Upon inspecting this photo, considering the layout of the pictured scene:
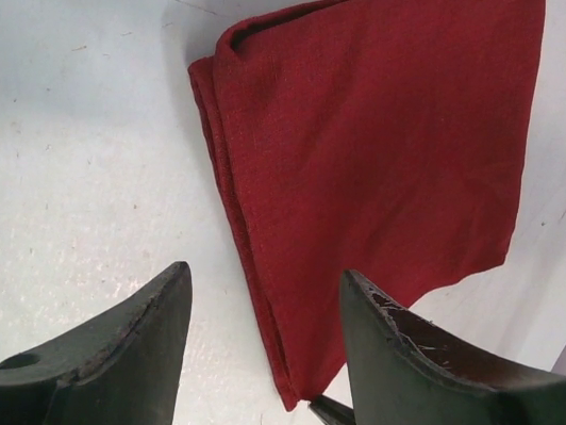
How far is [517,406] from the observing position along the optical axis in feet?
0.151

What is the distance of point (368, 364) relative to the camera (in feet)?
0.343

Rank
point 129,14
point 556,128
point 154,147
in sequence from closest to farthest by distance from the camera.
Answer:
point 129,14, point 154,147, point 556,128

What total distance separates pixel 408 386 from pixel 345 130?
18.2 centimetres

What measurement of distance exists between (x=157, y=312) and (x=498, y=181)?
321 mm

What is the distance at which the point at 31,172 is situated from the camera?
0.547ft

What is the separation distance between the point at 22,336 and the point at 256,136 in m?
0.133

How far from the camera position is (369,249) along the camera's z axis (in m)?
0.310

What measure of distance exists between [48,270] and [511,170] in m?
0.325

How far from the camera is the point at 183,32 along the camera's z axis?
18.2cm

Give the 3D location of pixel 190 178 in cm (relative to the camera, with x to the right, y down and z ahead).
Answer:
(-4.3, -1.6, 21.0)

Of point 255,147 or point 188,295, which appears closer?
point 188,295

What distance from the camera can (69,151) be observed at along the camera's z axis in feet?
0.566

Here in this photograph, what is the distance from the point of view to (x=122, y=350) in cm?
8.0

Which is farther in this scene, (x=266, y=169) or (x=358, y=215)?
(x=358, y=215)

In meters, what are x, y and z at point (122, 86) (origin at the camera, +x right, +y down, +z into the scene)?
(-0.062, -0.049, 0.176)

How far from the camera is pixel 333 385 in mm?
364

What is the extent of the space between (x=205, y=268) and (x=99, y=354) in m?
0.160

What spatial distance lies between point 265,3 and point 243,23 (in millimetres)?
22

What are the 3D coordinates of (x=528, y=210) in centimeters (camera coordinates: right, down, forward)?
(24.3, -0.2, 45.9)

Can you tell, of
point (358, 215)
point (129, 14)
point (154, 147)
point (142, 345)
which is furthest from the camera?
point (358, 215)

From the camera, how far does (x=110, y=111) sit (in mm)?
176

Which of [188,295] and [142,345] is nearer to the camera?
[142,345]
